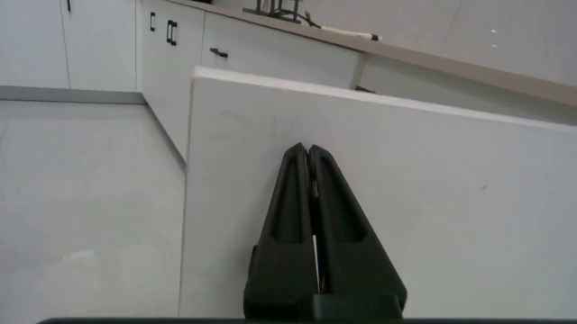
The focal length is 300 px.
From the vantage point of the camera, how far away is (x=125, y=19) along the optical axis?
1694 millimetres

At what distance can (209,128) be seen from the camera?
0.110 m

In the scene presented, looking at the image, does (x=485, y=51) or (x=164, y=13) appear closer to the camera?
(x=485, y=51)

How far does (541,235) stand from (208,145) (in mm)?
200

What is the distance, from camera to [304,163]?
4.05 inches

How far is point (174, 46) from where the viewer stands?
132.7 centimetres

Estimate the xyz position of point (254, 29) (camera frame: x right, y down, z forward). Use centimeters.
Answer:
(-9.7, -38.1, 81.9)

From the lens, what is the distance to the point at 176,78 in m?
1.368

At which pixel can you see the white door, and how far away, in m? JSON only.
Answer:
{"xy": [451, 180], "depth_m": 0.143}

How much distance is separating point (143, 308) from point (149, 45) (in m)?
1.457

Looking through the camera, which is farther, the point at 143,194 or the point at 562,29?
the point at 143,194

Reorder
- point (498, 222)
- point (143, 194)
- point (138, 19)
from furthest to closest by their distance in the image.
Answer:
point (138, 19) > point (143, 194) > point (498, 222)

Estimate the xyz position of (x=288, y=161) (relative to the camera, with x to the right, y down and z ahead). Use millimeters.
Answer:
(0, -1, 103)

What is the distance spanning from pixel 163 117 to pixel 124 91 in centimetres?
47.9

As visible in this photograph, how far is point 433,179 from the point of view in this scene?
14.0 centimetres

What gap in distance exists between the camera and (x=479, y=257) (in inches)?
6.86

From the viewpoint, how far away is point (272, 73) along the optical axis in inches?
30.54
